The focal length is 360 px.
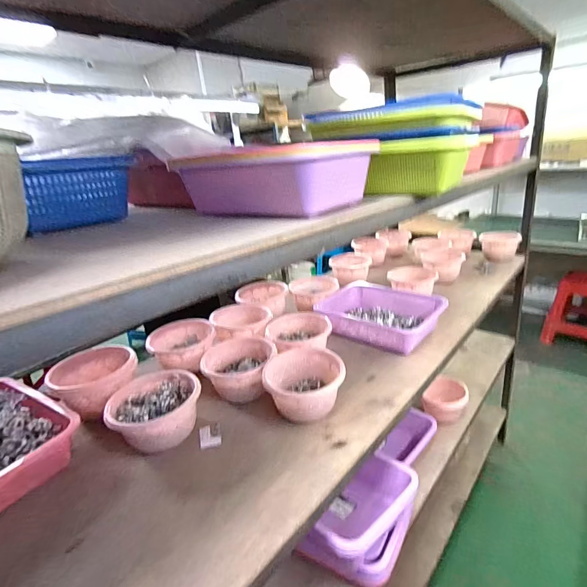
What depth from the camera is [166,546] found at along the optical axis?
46.7 centimetres

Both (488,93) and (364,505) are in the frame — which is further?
(488,93)

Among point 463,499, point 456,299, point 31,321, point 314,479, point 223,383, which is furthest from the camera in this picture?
point 463,499

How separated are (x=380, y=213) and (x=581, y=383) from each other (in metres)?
1.996

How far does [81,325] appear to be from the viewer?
0.254m

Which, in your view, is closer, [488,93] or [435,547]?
[435,547]

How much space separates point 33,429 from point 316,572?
1.888 feet

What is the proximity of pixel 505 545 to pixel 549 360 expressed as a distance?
1.268 metres

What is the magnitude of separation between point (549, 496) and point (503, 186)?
2.039 meters

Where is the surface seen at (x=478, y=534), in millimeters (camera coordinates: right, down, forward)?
(676, 878, 1213)

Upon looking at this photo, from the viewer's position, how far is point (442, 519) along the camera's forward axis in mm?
1096

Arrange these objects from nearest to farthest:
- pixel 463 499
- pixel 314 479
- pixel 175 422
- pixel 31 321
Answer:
pixel 31 321, pixel 314 479, pixel 175 422, pixel 463 499

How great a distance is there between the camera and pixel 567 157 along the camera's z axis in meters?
1.973

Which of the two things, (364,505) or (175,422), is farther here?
(364,505)

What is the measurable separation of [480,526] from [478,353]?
0.633 m

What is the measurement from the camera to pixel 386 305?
0.952 metres

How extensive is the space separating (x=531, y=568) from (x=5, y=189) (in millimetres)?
1610

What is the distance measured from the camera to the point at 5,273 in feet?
0.980

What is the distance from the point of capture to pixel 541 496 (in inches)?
48.90

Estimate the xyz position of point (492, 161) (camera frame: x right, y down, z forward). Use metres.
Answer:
(0.522, -0.343, 0.881)

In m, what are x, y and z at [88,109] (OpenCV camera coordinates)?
(-0.737, -0.672, 1.405)

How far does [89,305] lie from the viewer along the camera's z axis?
0.255 m

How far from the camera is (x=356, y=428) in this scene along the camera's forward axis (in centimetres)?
60.1
